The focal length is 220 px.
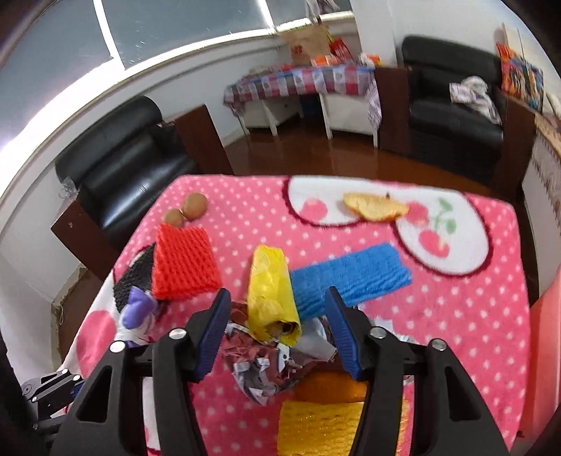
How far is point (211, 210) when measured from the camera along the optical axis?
11.11 inches

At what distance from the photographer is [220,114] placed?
1.626 meters

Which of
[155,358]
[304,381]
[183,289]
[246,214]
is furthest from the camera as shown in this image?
[246,214]

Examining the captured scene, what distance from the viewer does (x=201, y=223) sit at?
0.271m

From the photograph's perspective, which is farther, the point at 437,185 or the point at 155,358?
the point at 437,185

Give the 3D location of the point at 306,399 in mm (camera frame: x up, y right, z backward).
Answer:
(-108, 19, -114)

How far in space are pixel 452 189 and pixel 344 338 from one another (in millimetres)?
1138

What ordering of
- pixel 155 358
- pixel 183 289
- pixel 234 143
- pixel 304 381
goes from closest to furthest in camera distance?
1. pixel 155 358
2. pixel 304 381
3. pixel 183 289
4. pixel 234 143

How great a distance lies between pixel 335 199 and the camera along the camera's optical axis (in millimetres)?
228

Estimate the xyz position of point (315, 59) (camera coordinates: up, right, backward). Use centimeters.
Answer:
(127.4, 25.8, -113.6)

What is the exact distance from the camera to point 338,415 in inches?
3.43

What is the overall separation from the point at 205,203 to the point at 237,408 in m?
0.242

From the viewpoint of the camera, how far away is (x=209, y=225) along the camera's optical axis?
262 millimetres

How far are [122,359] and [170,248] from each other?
15.6 centimetres

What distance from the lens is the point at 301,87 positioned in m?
1.149

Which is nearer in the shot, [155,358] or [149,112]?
[155,358]

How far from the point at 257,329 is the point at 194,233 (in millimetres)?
147

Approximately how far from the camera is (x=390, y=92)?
0.806m

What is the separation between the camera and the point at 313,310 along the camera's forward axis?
0.135m

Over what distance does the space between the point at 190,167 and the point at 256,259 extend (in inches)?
35.56

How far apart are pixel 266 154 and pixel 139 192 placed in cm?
94.6

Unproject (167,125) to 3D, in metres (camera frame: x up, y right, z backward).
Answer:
(0.531, -0.525, -0.818)

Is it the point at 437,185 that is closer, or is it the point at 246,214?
the point at 246,214
